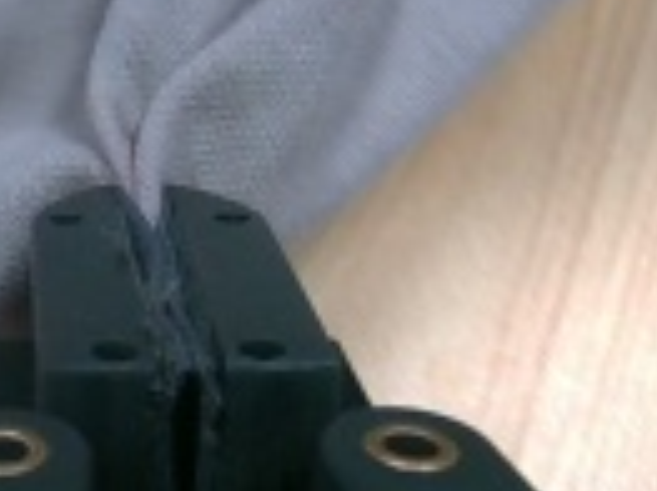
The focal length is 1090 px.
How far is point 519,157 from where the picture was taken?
13.5 centimetres

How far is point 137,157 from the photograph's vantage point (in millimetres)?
107

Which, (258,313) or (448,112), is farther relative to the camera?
(448,112)

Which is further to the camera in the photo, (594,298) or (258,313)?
(594,298)

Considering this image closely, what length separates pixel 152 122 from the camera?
0.108 meters

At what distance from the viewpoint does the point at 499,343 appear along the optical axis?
13.1 cm

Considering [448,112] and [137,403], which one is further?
[448,112]

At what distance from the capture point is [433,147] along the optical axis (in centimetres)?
12.9

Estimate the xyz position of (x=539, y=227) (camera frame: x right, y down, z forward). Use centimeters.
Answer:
(2.3, -0.2, 13.5)

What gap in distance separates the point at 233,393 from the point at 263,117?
0.132 ft

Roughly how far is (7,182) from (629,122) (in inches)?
3.41

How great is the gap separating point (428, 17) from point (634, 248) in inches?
1.62

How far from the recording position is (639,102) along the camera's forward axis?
157 mm

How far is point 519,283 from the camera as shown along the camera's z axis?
131mm

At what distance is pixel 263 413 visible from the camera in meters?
0.080

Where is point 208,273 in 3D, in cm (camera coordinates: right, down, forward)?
(-1.0, 0.2, 9.2)

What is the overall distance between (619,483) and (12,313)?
72mm

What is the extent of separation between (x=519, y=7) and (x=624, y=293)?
3.7 centimetres

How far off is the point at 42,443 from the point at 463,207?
0.065 m

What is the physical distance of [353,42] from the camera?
12.0 cm

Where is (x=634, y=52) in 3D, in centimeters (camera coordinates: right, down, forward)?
(3.9, -2.6, 16.1)
